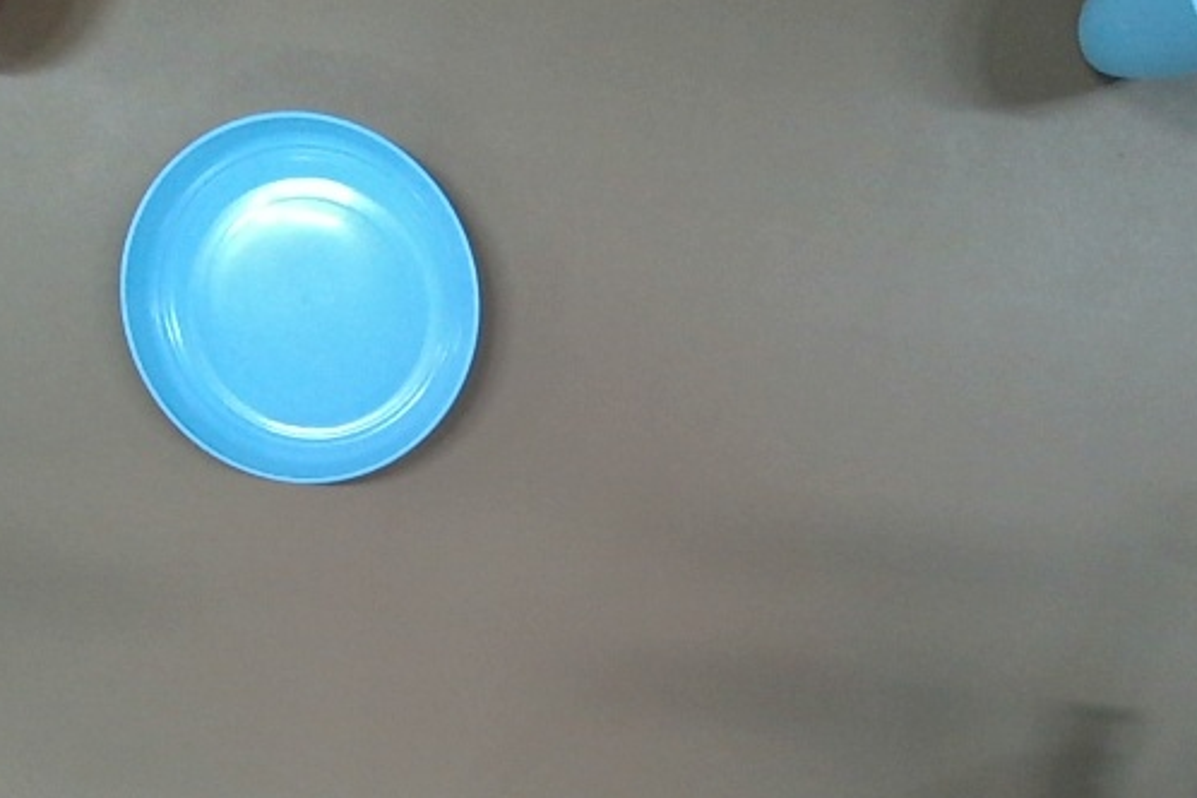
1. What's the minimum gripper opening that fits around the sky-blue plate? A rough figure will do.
About 20 cm, judging by the image.
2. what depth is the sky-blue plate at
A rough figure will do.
That's 52 cm.
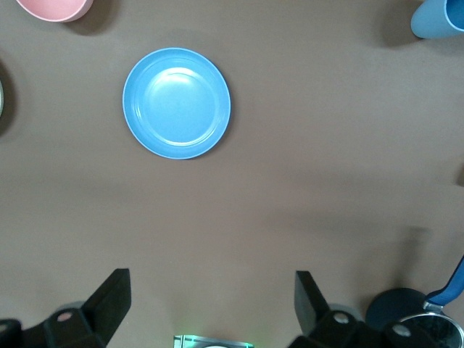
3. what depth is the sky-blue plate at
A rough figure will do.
That's 53 cm.
